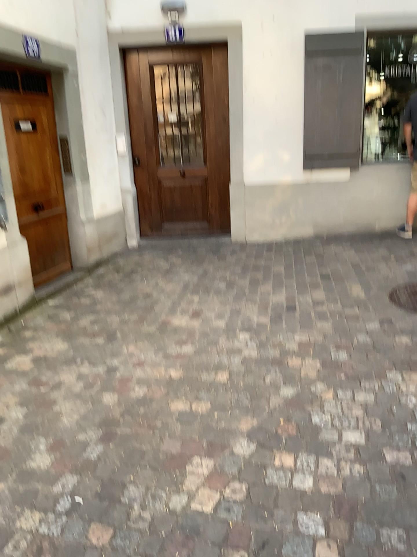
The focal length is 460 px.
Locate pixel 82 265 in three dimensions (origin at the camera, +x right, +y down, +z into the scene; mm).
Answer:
(-1318, -118, 4828)

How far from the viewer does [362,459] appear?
1.97 m

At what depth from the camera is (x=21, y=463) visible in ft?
6.78

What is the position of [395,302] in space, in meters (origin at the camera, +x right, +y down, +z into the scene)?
(1.34, 0.18, 3.34)

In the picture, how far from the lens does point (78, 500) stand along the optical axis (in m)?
1.84

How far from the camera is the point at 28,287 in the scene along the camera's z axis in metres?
3.88

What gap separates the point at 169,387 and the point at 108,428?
1.42ft

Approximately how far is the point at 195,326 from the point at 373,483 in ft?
5.61

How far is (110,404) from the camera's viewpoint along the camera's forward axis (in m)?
2.44

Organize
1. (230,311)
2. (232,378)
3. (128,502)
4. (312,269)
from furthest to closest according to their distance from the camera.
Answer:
1. (312,269)
2. (230,311)
3. (232,378)
4. (128,502)

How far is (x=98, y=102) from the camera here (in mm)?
4973

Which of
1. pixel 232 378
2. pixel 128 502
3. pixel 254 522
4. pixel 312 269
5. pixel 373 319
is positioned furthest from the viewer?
pixel 312 269

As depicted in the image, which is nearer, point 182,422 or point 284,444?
point 284,444

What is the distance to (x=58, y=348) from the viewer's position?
3.13 meters

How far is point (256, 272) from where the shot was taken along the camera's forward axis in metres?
4.30

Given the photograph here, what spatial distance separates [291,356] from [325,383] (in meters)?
0.33

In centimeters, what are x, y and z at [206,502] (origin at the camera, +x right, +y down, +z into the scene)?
(-1, 87, 180)

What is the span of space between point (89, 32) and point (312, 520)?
4690mm

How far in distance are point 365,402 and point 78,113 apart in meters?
3.74

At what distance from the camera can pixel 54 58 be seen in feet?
13.7

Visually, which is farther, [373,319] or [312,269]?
[312,269]

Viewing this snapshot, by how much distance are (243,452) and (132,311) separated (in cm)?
184
